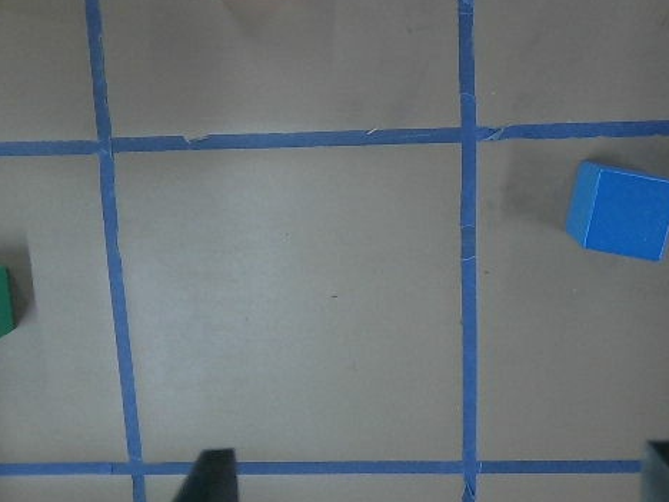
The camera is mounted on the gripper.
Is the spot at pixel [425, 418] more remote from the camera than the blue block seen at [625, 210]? yep
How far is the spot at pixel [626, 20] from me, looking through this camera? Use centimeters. 40 cm
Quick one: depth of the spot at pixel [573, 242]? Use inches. 17 in
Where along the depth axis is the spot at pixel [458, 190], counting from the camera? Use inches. 17 in
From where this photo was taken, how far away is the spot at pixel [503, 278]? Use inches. 18 in
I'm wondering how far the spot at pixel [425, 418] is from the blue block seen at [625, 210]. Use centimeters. 20 cm
